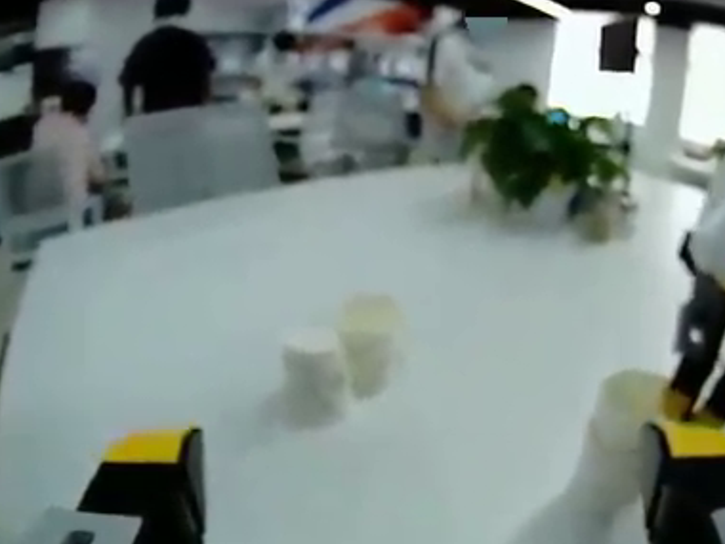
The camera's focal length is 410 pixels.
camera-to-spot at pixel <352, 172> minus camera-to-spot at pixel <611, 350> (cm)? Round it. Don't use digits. one hundred seventy-one centimetres
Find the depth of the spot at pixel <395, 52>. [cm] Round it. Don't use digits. five hundred twenty-seven centimetres
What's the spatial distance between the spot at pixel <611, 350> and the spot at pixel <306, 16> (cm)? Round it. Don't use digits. five hundred forty-nine centimetres
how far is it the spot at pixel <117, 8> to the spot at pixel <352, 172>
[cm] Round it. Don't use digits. three hundred ninety-six centimetres
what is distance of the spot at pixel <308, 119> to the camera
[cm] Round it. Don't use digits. two hundred sixty-four centimetres
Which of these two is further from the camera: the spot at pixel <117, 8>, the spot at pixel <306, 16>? the spot at pixel <306, 16>
